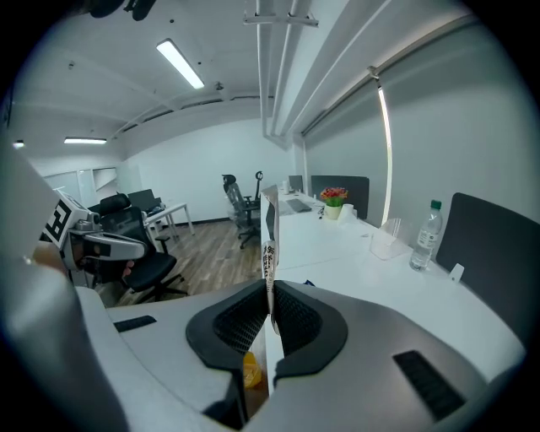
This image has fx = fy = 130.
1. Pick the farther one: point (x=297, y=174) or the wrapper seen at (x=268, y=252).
point (x=297, y=174)
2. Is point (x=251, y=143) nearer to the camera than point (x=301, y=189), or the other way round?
point (x=301, y=189)
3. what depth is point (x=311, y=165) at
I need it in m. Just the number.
2.0
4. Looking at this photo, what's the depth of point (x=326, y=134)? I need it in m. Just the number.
1.3
